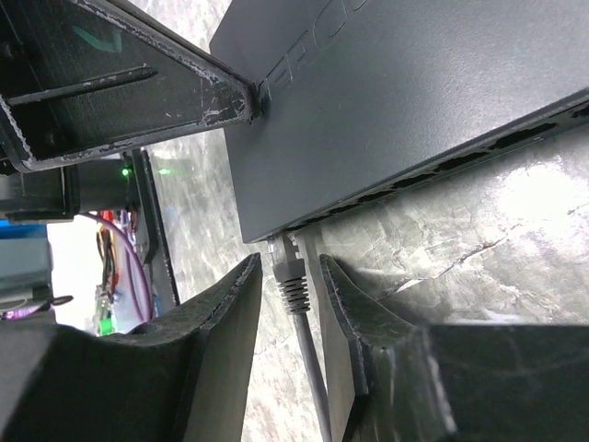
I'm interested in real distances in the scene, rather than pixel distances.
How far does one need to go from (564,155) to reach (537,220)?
0.052ft

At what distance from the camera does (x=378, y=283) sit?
12.9 centimetres

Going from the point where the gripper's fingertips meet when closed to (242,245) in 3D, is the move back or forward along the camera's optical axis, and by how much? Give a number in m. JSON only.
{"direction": "forward", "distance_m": 0.071}

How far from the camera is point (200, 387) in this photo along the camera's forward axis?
0.061 m

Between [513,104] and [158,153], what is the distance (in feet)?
1.173

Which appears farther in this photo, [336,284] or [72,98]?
[72,98]

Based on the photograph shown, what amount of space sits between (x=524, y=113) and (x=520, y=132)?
1.0cm

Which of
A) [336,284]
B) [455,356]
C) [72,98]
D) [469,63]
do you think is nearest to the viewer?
[455,356]

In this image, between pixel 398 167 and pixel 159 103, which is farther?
pixel 159 103

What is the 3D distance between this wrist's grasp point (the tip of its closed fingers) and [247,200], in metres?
0.032

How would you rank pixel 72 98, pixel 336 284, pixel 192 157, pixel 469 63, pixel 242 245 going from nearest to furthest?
1. pixel 469 63
2. pixel 336 284
3. pixel 72 98
4. pixel 242 245
5. pixel 192 157

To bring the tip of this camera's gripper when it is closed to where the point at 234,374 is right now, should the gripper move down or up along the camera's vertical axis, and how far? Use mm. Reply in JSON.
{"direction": "down", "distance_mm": 20}

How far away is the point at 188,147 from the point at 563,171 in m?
0.262

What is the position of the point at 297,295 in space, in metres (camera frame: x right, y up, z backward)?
(-0.002, -0.031, -0.148)

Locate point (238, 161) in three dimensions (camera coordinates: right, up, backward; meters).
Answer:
(-0.027, 0.025, -0.156)

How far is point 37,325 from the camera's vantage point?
0.034 meters

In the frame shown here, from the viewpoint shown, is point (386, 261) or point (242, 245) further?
point (242, 245)

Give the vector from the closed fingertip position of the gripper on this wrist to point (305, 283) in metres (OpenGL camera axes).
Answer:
(0.007, -0.008, -0.001)

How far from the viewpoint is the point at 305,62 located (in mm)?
112

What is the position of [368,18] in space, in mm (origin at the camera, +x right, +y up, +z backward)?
(17, 50, -89)

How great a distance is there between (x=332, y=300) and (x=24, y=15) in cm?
13.5

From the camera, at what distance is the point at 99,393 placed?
38 mm

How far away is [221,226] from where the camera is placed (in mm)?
245

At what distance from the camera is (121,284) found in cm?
61.0

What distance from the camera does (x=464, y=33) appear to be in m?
0.069

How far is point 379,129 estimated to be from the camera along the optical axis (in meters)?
0.089
